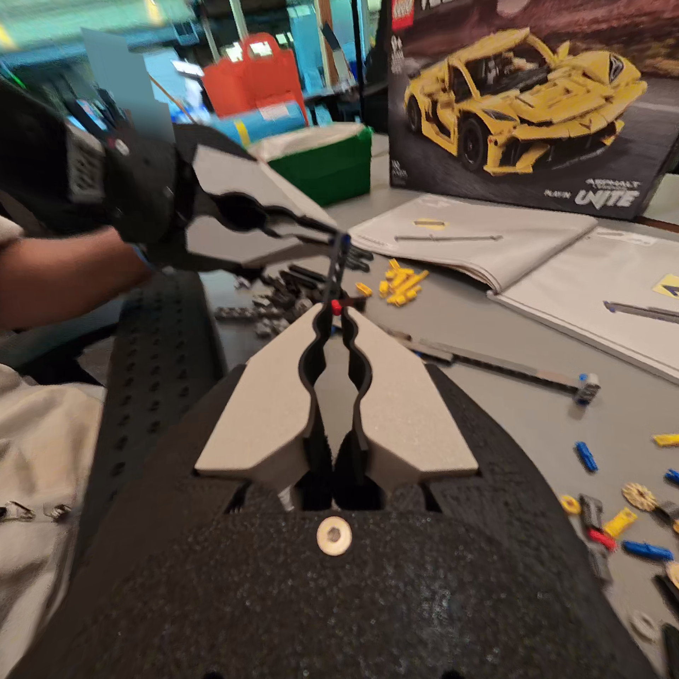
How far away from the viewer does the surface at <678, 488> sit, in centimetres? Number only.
15.1
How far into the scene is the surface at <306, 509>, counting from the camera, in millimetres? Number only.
175
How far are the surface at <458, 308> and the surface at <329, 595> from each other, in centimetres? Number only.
27.7
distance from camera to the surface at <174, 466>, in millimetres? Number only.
65
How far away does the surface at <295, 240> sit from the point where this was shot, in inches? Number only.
6.8
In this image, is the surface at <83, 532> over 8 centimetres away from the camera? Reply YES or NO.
YES.
